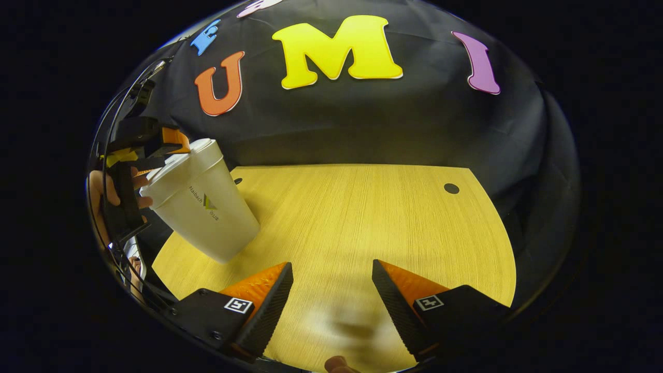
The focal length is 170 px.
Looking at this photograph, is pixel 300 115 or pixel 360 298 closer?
pixel 360 298

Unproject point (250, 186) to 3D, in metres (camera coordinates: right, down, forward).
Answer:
(-0.327, -0.025, 0.614)

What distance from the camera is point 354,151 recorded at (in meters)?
0.564

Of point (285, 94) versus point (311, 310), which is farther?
point (285, 94)

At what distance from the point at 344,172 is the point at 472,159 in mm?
505

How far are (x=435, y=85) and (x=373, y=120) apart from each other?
243mm

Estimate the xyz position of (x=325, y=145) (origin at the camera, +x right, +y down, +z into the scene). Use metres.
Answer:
(-0.023, -0.186, 0.567)

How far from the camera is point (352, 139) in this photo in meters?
0.526

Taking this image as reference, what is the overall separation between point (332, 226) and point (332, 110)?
38.4 cm

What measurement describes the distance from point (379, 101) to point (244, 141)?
54.4 centimetres

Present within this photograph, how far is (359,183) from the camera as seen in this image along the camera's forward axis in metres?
0.526

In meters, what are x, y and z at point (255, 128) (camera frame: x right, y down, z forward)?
(-0.295, -0.275, 0.546)

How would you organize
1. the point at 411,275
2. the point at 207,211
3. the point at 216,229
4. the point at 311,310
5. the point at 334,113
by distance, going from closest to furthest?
the point at 411,275
the point at 311,310
the point at 207,211
the point at 216,229
the point at 334,113

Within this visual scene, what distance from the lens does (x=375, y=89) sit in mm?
379

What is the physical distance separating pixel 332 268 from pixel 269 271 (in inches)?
8.54

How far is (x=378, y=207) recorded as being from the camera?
0.428 m

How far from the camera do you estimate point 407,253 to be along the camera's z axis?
0.304 metres

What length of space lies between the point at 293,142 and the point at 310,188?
0.685ft

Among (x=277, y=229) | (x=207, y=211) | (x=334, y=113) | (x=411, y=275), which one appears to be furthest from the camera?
(x=334, y=113)

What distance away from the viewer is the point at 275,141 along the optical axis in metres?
0.584

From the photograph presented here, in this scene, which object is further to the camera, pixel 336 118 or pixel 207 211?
pixel 336 118

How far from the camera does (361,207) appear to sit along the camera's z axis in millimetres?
441

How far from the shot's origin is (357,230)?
38.0cm
